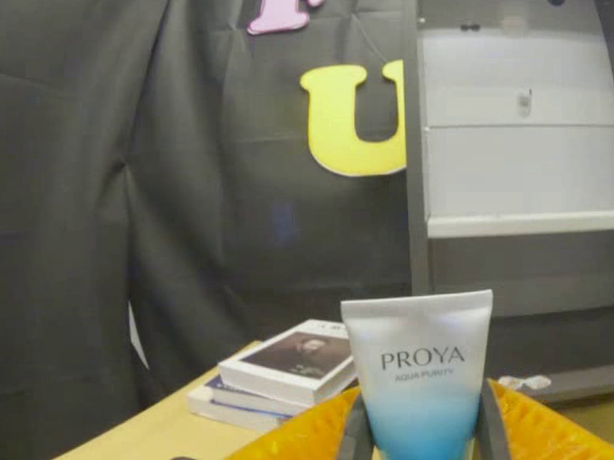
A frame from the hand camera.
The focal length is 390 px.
Looking at the spot at pixel column 330, row 159 and the spot at pixel column 413, row 4, the camera sits closer to the spot at pixel column 413, row 4.
From the viewpoint of this photo, the spot at pixel column 472, row 116 is 603 millimeters away.
The photo places the spot at pixel column 182, row 350 at a depth of 1083 millimeters.
The distance from the camera to the spot at pixel column 251, row 251 is 990 millimeters.
Measured from the camera, the spot at pixel column 522, row 326 is 521 millimeters away.
